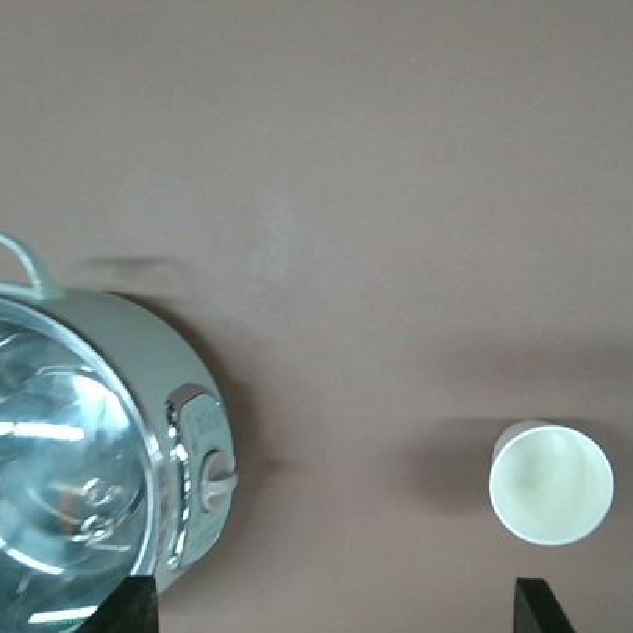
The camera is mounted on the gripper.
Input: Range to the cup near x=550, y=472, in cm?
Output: It's roughly 39.0 cm from the lens.
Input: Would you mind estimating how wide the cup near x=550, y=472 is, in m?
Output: Looks like 0.077 m.
